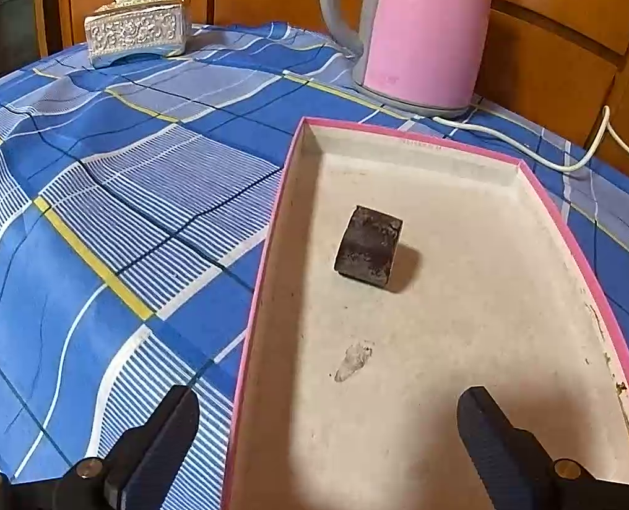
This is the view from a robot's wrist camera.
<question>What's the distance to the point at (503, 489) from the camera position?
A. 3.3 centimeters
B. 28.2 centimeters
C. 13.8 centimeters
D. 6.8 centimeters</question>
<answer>D</answer>
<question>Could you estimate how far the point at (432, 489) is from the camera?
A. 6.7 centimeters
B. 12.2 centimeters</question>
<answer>B</answer>
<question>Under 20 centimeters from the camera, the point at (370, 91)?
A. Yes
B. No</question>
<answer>B</answer>
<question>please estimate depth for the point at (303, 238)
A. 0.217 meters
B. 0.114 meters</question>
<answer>A</answer>
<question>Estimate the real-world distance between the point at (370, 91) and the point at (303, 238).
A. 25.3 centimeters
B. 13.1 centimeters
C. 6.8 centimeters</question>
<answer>A</answer>
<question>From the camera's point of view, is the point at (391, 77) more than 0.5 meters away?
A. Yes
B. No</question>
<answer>B</answer>
